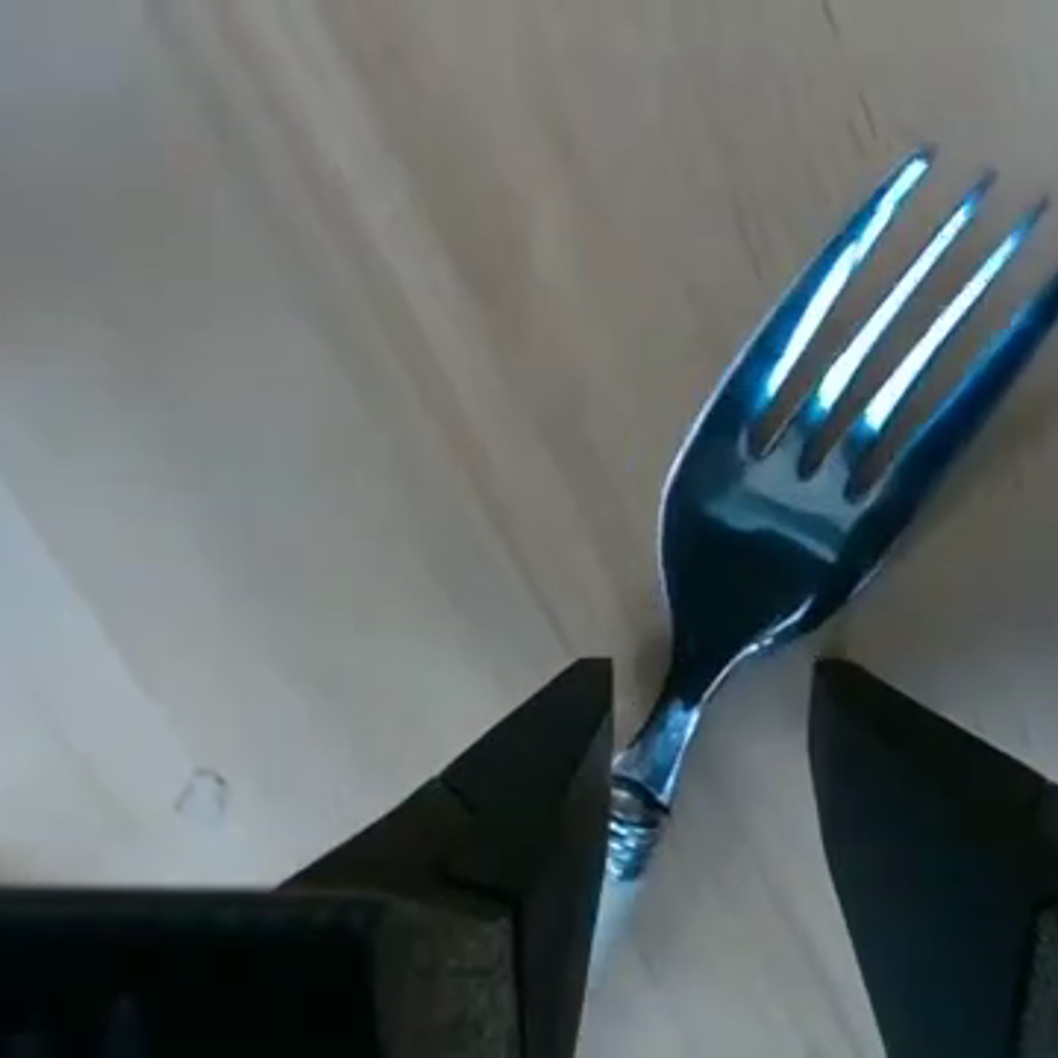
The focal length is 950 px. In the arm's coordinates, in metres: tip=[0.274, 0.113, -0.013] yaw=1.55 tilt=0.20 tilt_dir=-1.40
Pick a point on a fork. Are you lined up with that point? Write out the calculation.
Fork: at (783, 515)
Spot straight below the gripper: (728, 702)
Offset right in the picture: about 0.005 m
Offset up in the picture: about 0.026 m
Picture right, in the arm's axes = (cos(yaw), sin(yaw)) = (cos(1.55), sin(1.55)) = (0.021, 1.000)
Picture up, in the arm's axes = (-sin(yaw), cos(yaw)) = (-1.000, 0.021)
Move = offset right * picture right + offset up * picture up = 0.005 * (0.021, 1.000) + 0.026 * (-1.000, 0.021) = (-0.026, 0.006) m
Target = tip + move = (0.274, 0.113) + (-0.026, 0.006) = (0.248, 0.119) m
Distance to move = sqrt((-0.026)^2 + 0.006^2) = 0.027 m
Lined up (within 0.02 m)? 0.027 >= 0.02, so no
